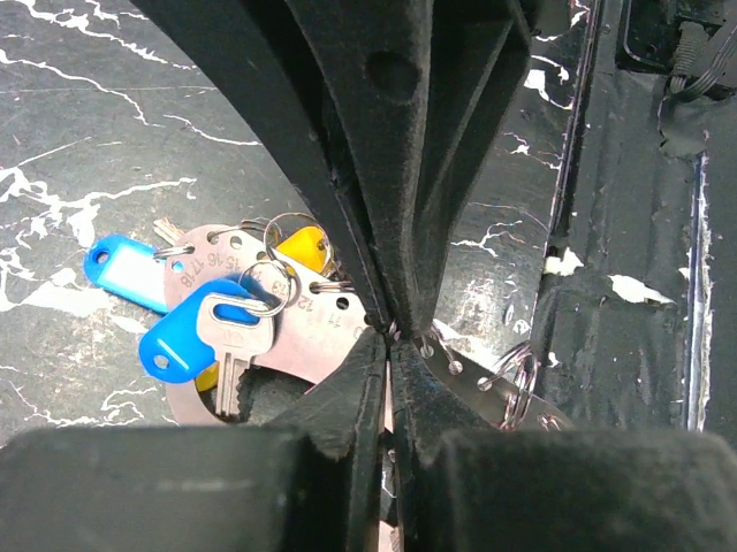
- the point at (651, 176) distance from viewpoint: 24cm
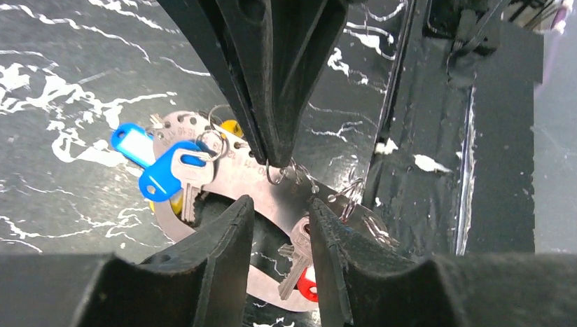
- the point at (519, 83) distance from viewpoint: 27cm
